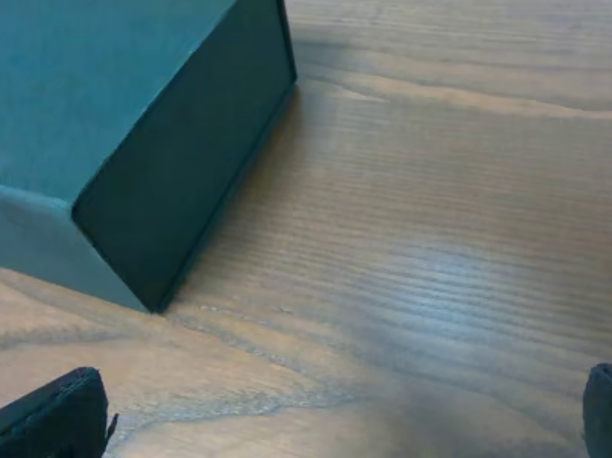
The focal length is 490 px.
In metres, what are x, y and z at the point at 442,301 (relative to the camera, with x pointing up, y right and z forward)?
(-0.033, 0.063, 0.222)

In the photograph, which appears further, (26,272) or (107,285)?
(26,272)

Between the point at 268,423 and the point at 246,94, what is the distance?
168mm

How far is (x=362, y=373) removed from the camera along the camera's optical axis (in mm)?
209

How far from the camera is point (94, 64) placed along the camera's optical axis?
0.723 feet

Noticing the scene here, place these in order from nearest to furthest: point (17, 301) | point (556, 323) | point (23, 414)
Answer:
point (23, 414)
point (556, 323)
point (17, 301)

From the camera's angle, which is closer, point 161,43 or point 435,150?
point 161,43

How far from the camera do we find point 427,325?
21.7 centimetres

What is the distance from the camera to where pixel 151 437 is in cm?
20.7

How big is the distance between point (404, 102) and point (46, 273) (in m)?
0.220

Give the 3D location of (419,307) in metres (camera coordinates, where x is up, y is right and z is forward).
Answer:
(-0.036, 0.052, 0.222)

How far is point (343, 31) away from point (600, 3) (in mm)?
185

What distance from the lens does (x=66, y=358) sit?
0.233m

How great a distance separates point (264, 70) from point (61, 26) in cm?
10.3

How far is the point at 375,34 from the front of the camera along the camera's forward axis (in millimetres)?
349

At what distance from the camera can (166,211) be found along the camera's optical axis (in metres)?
0.226

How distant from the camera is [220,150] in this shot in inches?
10.21

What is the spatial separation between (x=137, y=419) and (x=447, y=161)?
200mm

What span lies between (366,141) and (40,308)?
0.636ft

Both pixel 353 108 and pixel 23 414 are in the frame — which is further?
pixel 353 108

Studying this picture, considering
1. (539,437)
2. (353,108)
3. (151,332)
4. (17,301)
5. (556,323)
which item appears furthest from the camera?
(353,108)

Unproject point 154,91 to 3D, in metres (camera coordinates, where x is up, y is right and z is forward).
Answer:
(0.056, -0.061, 0.204)

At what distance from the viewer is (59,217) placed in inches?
6.95
